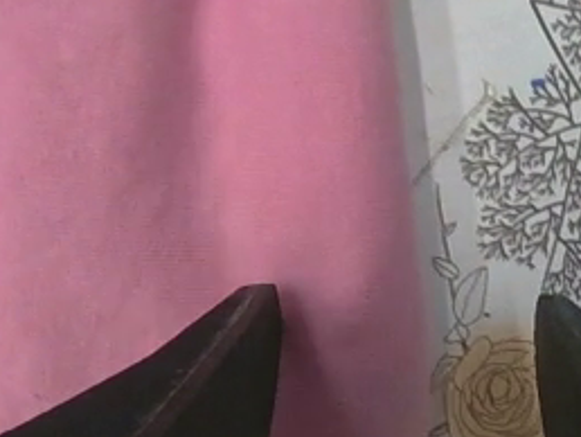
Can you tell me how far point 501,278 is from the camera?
0.172m

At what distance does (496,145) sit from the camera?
170 millimetres

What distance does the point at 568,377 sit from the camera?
0.114 meters

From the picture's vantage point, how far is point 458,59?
0.559 feet

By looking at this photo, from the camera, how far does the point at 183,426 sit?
9.4 cm

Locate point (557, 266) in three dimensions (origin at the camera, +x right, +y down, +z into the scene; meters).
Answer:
(0.053, 0.010, 0.169)

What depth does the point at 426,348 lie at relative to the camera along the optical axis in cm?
17.6

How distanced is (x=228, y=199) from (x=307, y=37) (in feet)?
0.103

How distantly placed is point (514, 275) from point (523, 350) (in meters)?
0.015

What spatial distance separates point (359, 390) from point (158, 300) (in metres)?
0.038

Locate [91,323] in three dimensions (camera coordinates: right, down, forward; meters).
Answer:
(-0.034, 0.018, 0.159)

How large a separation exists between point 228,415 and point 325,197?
0.050 m

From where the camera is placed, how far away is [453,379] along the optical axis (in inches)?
6.89

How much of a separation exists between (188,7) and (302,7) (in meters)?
0.020

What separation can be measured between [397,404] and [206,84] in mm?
66

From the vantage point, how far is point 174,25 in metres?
0.157

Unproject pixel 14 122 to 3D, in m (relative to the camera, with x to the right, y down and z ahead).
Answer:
(-0.047, -0.017, 0.159)

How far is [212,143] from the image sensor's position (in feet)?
0.519
